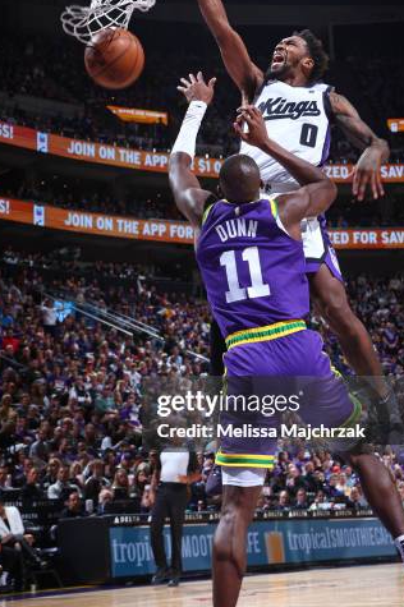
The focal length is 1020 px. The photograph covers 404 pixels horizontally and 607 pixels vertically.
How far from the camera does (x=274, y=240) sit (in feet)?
15.6

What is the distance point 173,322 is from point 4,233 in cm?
757

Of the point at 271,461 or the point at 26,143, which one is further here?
the point at 26,143

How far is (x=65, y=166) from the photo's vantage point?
3314 centimetres

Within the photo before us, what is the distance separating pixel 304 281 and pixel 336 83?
116 feet

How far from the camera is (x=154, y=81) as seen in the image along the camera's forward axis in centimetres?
3691

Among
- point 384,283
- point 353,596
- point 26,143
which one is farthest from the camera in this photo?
point 384,283

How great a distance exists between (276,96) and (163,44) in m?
34.1

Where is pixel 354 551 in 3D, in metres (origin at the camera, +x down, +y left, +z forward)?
(4.06, -2.50, 16.72)

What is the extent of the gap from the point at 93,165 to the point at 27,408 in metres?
15.6

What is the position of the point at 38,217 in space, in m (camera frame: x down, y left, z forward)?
(-2.56, 4.87, 30.28)

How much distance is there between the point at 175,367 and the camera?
23.7 meters

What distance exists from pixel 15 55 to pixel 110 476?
70.9 feet

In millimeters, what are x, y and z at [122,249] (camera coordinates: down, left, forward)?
(-1872, 2786, 35376)

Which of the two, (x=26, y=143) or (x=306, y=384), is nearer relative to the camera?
(x=306, y=384)

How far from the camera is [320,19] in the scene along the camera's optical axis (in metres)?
39.9

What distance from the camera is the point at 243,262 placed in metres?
4.75

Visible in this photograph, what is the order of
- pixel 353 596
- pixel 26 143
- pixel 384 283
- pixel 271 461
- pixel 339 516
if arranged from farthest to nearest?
pixel 384 283 → pixel 26 143 → pixel 339 516 → pixel 353 596 → pixel 271 461

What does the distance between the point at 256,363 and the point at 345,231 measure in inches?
1237

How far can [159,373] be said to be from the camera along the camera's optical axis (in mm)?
23427

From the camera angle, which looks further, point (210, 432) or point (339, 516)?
point (339, 516)

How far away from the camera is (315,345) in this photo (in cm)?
478

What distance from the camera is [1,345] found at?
20974 millimetres
